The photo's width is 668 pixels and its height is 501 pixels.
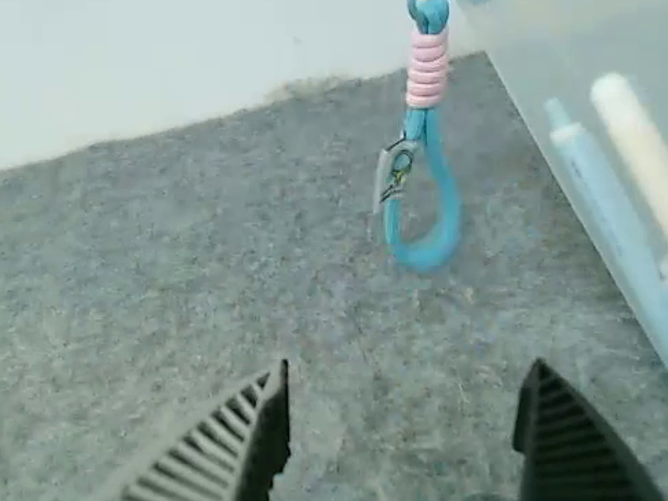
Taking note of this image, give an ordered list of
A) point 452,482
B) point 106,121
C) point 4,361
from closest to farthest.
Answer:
point 452,482 → point 4,361 → point 106,121

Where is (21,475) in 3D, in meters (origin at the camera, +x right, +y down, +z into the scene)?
(-0.125, 0.090, 0.249)

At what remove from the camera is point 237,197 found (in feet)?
1.109

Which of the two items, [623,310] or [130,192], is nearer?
[623,310]

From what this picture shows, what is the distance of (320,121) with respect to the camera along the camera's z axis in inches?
14.57

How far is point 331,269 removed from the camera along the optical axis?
29.2 cm

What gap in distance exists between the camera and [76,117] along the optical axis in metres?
0.388

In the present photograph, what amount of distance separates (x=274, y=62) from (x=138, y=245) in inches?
5.95

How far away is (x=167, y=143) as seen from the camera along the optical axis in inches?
15.07

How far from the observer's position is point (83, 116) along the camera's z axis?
1.274 feet

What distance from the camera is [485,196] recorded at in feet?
1.003

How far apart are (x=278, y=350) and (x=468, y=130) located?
164mm

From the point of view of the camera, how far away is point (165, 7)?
0.364 metres

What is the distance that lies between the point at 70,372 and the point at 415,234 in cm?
16.9

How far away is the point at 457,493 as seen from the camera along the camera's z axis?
0.702ft

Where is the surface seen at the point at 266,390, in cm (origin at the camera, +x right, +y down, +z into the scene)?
(-1.3, 2.6, 11.7)

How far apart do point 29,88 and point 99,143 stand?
4.8cm

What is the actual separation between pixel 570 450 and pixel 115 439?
8.04 inches

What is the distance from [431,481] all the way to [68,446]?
0.148m

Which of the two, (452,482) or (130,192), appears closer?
(452,482)

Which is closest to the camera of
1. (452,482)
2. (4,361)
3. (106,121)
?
(452,482)

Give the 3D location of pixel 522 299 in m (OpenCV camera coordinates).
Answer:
(0.080, 0.021, 0.262)

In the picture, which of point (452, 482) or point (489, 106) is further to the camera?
point (489, 106)
